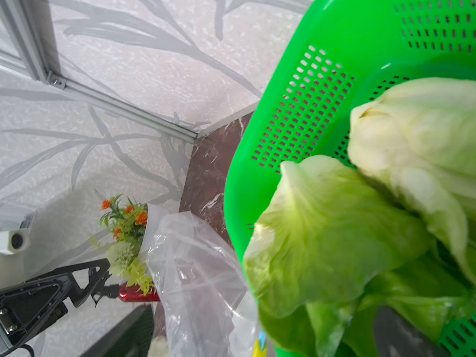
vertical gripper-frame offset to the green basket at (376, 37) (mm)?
112 mm up
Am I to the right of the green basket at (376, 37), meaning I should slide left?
no
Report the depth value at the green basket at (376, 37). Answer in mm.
approx. 220 mm
